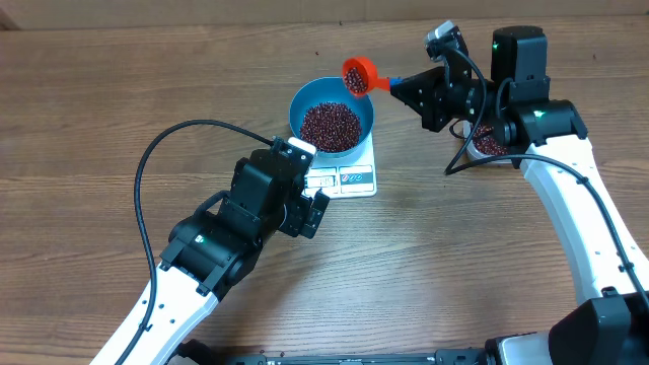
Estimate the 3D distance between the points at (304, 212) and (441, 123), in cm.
23.2
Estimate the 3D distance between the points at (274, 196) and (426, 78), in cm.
29.3
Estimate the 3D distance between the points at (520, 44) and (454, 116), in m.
0.142
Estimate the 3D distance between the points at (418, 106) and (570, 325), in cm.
36.8
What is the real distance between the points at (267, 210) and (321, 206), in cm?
14.0
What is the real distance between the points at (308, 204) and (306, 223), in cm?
4.4
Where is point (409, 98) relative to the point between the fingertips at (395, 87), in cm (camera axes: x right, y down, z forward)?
1.7, 2.1, -1.8
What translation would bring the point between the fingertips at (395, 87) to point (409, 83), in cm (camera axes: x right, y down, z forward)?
1.4, 0.2, -3.8
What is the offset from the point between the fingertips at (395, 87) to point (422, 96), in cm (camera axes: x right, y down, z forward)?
3.8, 1.7, -1.4
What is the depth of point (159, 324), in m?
0.436
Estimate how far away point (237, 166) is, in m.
0.656
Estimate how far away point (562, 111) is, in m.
0.524
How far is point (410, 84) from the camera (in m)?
0.686
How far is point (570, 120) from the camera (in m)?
0.517
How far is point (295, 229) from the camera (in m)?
0.642
